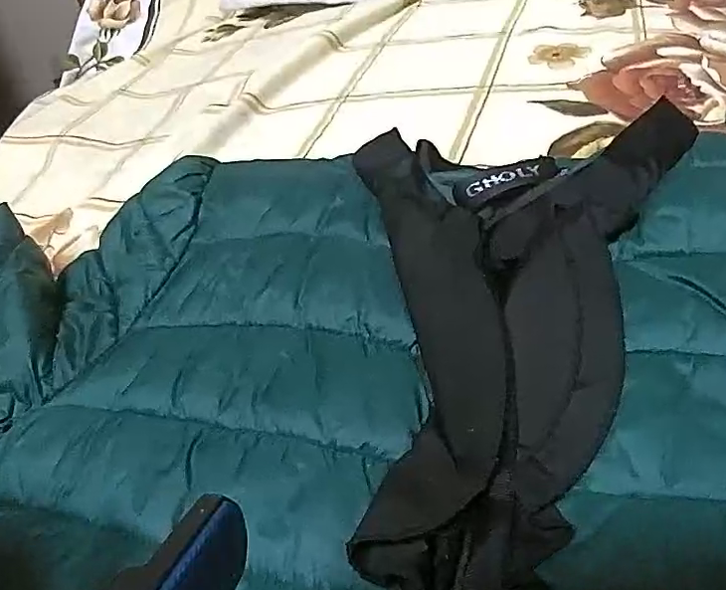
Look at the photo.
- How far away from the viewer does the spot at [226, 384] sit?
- 9.6 inches
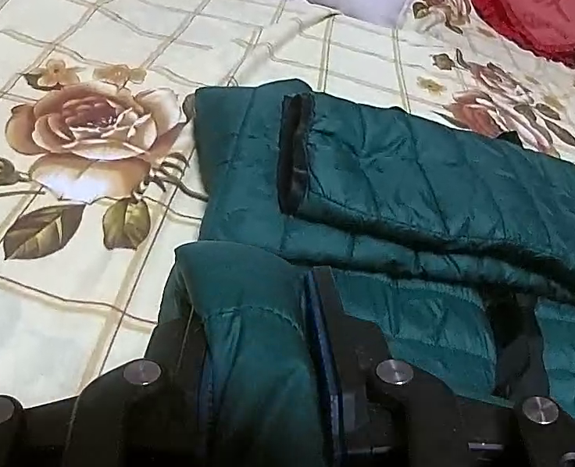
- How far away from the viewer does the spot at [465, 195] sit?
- 13.1 inches
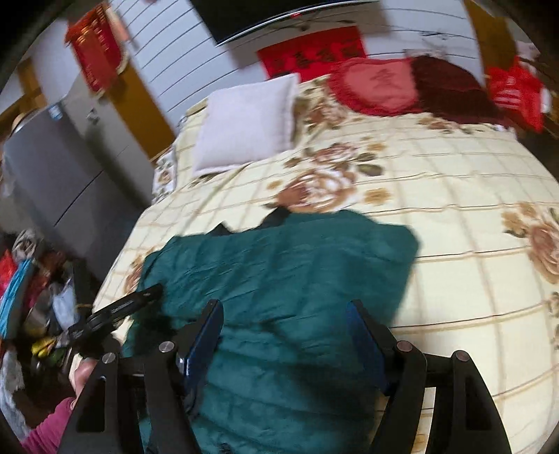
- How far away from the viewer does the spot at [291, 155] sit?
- 24.0 inches
